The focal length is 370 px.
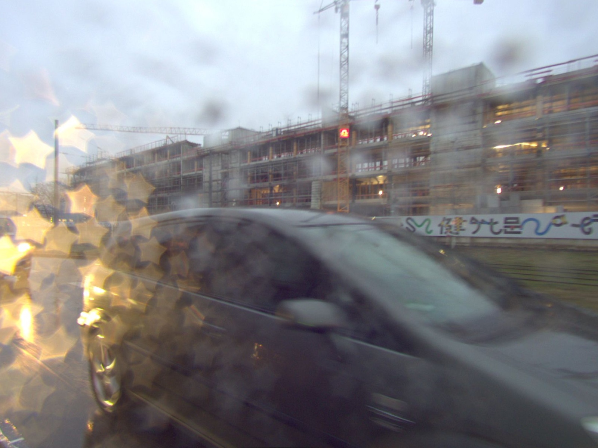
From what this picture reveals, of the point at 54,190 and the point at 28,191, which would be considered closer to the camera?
the point at 54,190

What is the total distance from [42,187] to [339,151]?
33.9m

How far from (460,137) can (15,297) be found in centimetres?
4492

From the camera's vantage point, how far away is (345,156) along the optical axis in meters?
55.1

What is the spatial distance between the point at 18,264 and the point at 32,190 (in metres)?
28.2

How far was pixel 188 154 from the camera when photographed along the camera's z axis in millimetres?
78155

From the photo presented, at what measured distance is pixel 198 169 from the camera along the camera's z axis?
76504 millimetres

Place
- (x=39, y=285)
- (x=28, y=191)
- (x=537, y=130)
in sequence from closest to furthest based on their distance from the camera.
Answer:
1. (x=39, y=285)
2. (x=28, y=191)
3. (x=537, y=130)

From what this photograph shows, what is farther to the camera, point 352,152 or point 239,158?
point 239,158

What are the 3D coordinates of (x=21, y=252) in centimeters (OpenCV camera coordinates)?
(-701, 69, 911)

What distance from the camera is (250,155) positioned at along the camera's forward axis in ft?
218

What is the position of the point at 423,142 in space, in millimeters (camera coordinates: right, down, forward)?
(15570, -9940, 47535)

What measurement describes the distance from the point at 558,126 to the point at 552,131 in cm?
227

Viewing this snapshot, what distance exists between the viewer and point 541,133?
127ft

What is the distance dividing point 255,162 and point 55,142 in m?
38.3

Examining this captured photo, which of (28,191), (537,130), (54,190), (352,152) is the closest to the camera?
(54,190)

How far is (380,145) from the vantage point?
49894mm

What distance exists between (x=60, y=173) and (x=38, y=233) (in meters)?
6.74

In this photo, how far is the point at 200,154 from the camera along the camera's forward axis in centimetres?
7297

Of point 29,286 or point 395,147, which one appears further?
point 395,147

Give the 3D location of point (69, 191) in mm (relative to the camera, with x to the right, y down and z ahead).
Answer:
(-15877, -2211, 25096)

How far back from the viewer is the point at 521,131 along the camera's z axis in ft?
136

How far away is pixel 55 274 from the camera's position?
1037 centimetres
